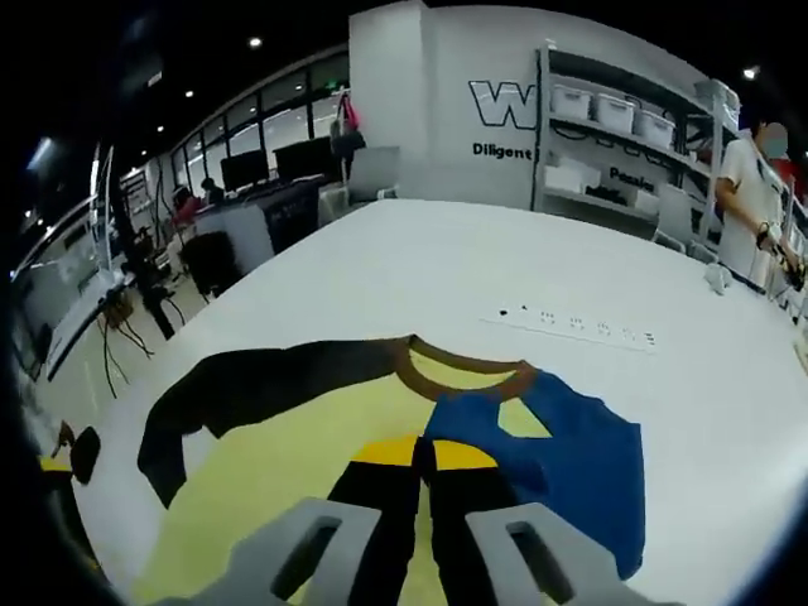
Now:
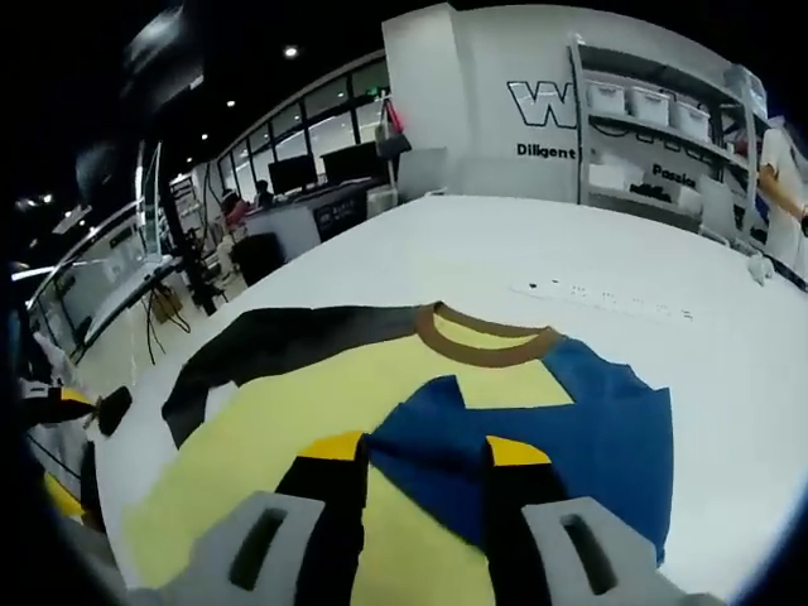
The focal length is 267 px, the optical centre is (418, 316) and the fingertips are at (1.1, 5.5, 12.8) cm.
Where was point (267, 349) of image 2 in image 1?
[240, 394]
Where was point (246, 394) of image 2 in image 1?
[226, 446]
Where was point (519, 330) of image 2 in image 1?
[494, 364]
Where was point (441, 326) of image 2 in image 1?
[419, 363]
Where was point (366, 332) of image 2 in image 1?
[343, 372]
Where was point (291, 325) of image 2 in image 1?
[262, 367]
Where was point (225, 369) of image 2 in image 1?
[197, 415]
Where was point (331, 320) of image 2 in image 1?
[304, 359]
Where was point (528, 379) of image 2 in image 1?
[508, 417]
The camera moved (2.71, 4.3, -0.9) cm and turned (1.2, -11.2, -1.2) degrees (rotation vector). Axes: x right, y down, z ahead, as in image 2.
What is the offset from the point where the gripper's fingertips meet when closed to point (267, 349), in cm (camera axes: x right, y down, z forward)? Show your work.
Match in image 1: (240, 394)
Lens distortion: too large to triangulate
Depth by eye ≈ 25.3 cm
Right of the camera ≈ -16.3 cm
Down from the camera ≈ 3.5 cm
Offset = (right, down, depth) - fingertips = (-16.3, 3.5, 25.3) - (1.1, 5.5, 12.8) = (-17.4, -2.0, 12.5) cm
Between the fingers? no
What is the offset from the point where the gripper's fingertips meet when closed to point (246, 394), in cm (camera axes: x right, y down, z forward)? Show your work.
Match in image 1: (226, 446)
Lens distortion: too large to triangulate
Depth by eye ≈ 20.5 cm
Right of the camera ≈ -16.1 cm
Down from the camera ≈ 7.3 cm
Offset = (right, down, depth) - fingertips = (-16.1, 7.3, 20.5) - (1.1, 5.5, 12.8) = (-17.2, 1.8, 7.7) cm
Between the fingers? no
